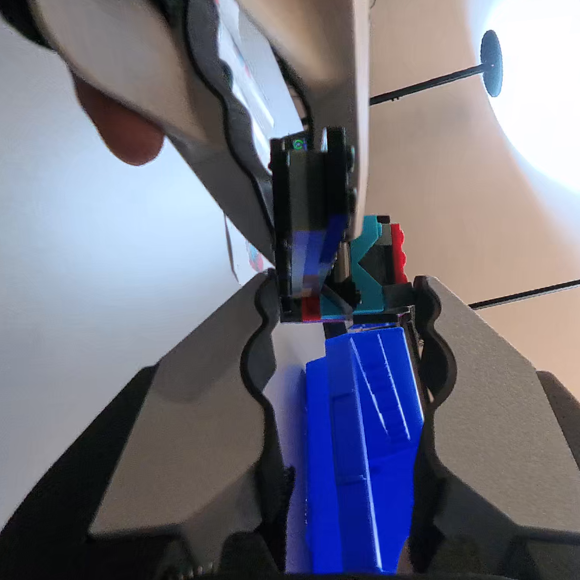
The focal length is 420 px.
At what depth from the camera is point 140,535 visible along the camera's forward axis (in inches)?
2.48

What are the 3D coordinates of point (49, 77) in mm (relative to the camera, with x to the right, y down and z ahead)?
(-86, -77, 179)

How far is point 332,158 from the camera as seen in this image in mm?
93

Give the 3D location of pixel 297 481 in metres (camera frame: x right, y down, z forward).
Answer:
(0.007, 0.147, 0.314)

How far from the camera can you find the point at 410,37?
3.454 m

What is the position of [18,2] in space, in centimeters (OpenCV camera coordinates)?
(-5.8, -6.2, 10.8)

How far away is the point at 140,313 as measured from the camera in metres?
0.189

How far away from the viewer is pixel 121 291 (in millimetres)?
182

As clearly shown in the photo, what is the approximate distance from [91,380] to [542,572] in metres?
0.142

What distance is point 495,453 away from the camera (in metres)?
0.068

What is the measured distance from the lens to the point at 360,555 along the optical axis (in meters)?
0.269

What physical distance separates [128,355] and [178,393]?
0.310 ft

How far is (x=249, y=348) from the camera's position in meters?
0.099

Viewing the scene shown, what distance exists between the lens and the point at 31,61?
172mm
